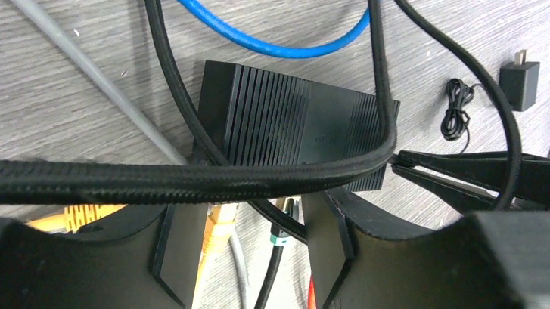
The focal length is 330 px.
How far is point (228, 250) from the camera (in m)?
0.207
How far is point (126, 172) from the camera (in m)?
0.062
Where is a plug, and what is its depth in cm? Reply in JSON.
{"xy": [520, 72], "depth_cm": 35.5}
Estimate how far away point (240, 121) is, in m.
0.156
